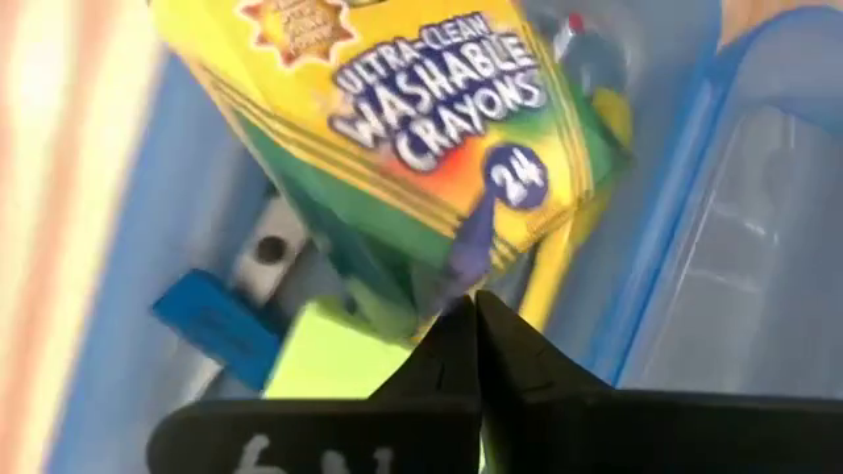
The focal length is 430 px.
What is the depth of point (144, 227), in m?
0.151
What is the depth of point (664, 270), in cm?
15.2
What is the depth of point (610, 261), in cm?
15.1
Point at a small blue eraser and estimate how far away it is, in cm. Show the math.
Position in the image: (198, 308)
Edge pixels: (203, 352), (241, 303)
Size in the image = √((241 - 203)² + (352 - 303)²) = 62 px
Physical size ≈ 2.0 cm
Distance from the camera = focal length · physical size / size in the image = 430 · 2.0 / 62 = 13.9 cm
